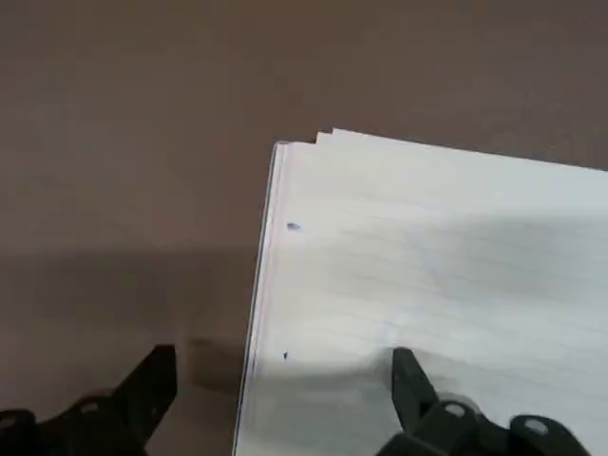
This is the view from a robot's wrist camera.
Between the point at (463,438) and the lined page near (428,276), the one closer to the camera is the point at (463,438).
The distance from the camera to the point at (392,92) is six inches.
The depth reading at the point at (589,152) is six inches.
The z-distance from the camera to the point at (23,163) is six inches.
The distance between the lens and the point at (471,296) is six inches.
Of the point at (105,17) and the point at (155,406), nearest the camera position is the point at (155,406).
